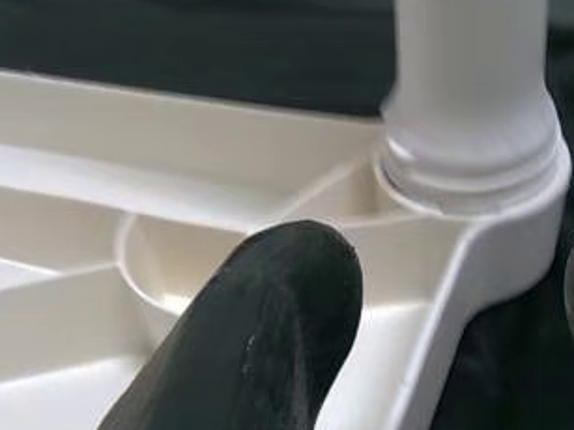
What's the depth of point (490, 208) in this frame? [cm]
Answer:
17.3 centimeters.
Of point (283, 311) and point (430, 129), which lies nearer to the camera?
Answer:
Point (283, 311).
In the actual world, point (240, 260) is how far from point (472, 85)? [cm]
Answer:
9.4 centimeters.
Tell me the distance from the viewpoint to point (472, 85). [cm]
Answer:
16.2 centimeters.
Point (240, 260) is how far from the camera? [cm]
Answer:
8.6 centimeters.
